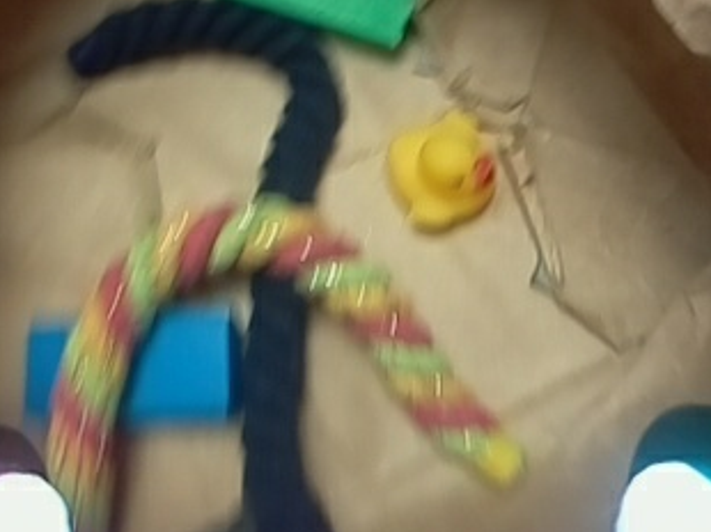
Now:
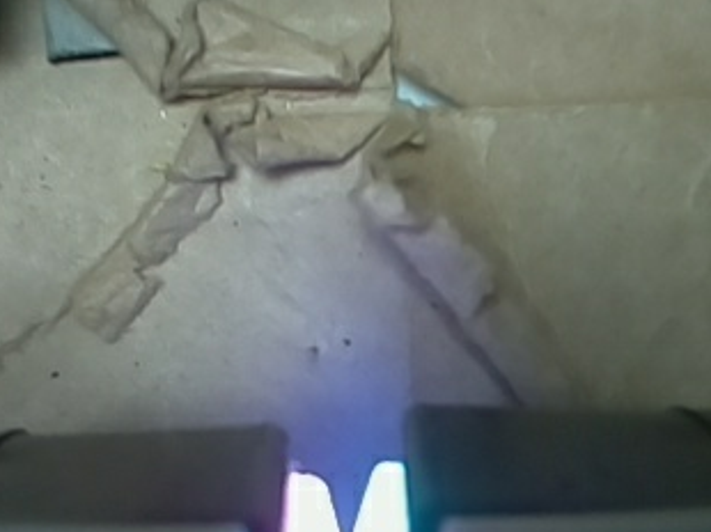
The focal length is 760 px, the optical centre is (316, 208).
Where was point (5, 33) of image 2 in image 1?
[400, 56]
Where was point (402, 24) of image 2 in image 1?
[532, 95]
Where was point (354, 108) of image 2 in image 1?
[508, 116]
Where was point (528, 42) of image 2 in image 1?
[572, 115]
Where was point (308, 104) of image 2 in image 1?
[493, 112]
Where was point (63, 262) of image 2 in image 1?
[399, 131]
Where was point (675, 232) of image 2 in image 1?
[599, 190]
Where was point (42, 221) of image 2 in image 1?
[396, 117]
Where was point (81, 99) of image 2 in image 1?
[421, 84]
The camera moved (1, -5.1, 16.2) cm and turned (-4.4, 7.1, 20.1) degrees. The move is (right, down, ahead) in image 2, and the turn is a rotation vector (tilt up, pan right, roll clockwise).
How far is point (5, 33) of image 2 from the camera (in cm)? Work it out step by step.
Same point in image 1: (400, 56)
Lens distortion: small
Corrected for the turn = (400, 56) rotated by (4.4, -7.1, -20.1) degrees = (240, -8)
Shift in x = 240 - 5 = 235 px
Pixels from centre = 240 - 316 = -76 px
Depth = (focal length * move right - pixels from centre * move ahead) / shift = (760 * 1 - (-76) * 16.2) / 235 = (760 - (-1231.2)) / 235 = 1991.2 / 235 = 8.5 cm
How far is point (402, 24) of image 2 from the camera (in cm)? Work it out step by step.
Same point in image 1: (532, 95)
Lens distortion: small
Corrected for the turn = (532, 95) rotated by (4.4, -7.1, -20.1) degrees = (377, -12)
Shift in y = -12 - 24 = -36 px
Pixels from centre = -12 - 208 = -220 px
Depth = (focal length * move down - pixels from centre * move ahead) / shift = (760 * (-5.1) - (-220) * 16.2) / (-36) = (-3876 - (-3564)) / (-36) = -312 / (-36) = 8.7 cm
